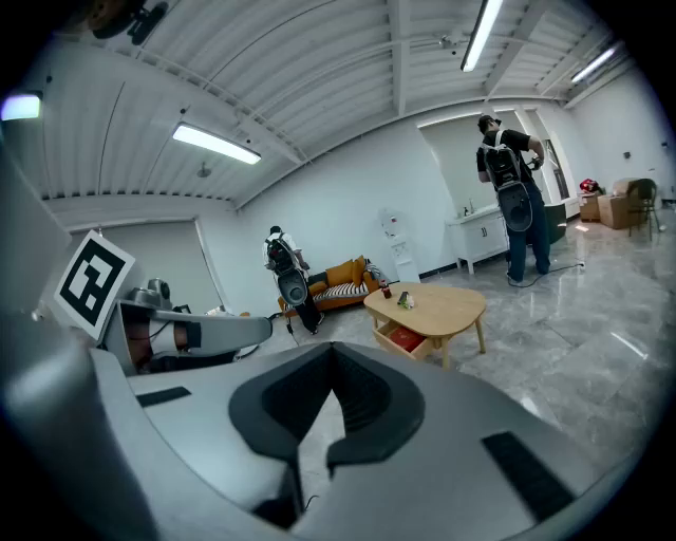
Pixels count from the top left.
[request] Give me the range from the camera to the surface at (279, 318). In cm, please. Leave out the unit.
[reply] 336.8
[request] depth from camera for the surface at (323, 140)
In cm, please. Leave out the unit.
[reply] 246.7
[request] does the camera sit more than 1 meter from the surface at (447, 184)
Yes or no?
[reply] Yes.
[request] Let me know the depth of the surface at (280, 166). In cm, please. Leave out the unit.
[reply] 277.5
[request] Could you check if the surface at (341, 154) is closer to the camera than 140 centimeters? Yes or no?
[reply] No.
